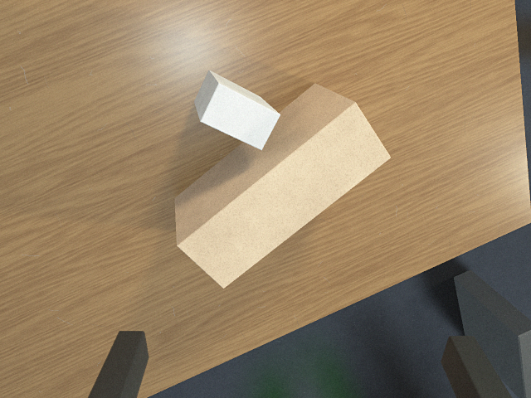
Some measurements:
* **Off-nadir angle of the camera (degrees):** 27
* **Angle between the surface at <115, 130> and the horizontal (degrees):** 0
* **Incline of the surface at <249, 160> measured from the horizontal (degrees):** 90
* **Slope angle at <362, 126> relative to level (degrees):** 0
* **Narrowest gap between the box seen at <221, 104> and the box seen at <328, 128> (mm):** 15
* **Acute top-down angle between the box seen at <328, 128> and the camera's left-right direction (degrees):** 37
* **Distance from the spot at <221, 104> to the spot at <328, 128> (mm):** 107
